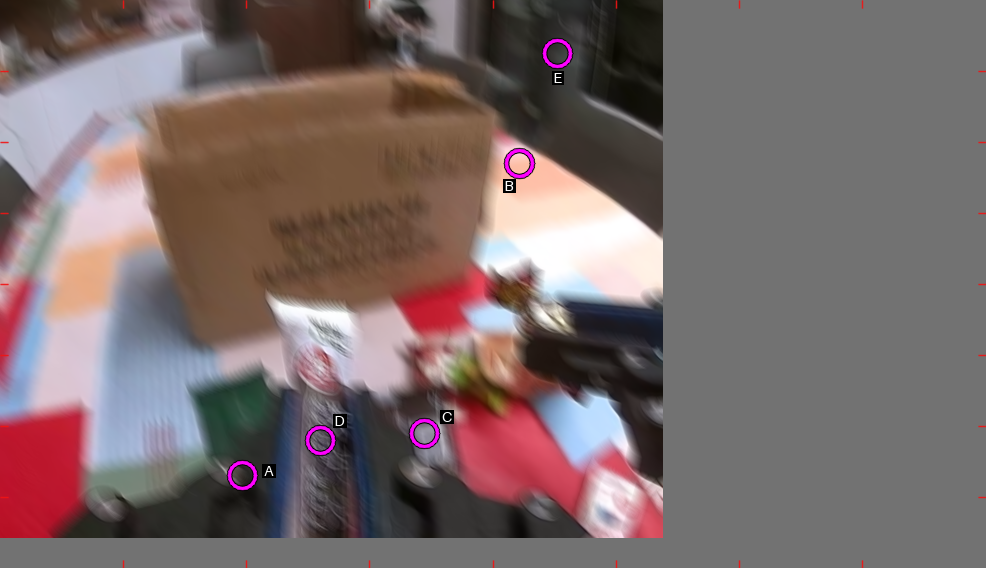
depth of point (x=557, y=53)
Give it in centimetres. From where the picture was taken, point (x=557, y=53) is about 131.9 centimetres away.
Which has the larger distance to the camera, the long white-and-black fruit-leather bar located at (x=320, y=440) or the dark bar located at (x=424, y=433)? In this photo, of the long white-and-black fruit-leather bar located at (x=320, y=440) and the dark bar located at (x=424, y=433), the more distant one is the dark bar.
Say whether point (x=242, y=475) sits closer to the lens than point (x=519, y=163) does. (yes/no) yes
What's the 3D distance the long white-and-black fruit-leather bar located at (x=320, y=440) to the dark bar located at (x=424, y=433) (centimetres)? The direct distance between the long white-and-black fruit-leather bar located at (x=320, y=440) and the dark bar located at (x=424, y=433) works out to 12.1 centimetres.
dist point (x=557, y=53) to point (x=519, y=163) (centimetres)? As the crow flies, point (x=557, y=53) to point (x=519, y=163) is 127.1 centimetres.
